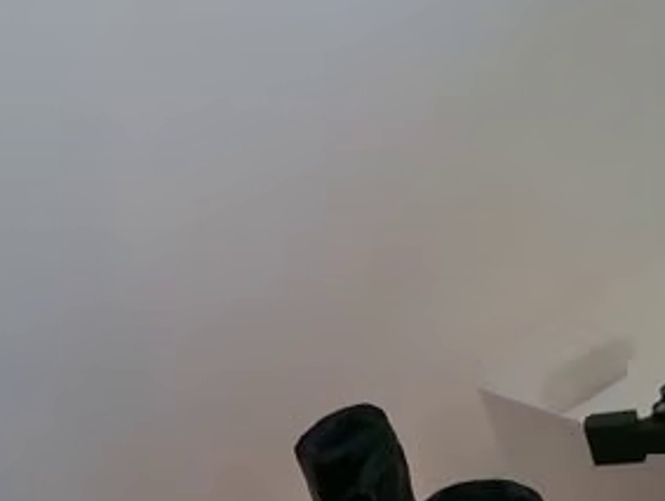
Input: I'd like the distance from the camera to pixel (x=590, y=290).
A: 665 millimetres
B: 366 millimetres
Output: A
Input: Nearer to camera: pixel (x=609, y=34), or pixel (x=309, y=311)?
A: pixel (x=609, y=34)
B: pixel (x=309, y=311)
Output: B
Input: What's the camera's distance to pixel (x=121, y=12)?
A: 490 millimetres
B: 251 millimetres
C: 129 millimetres
Output: A
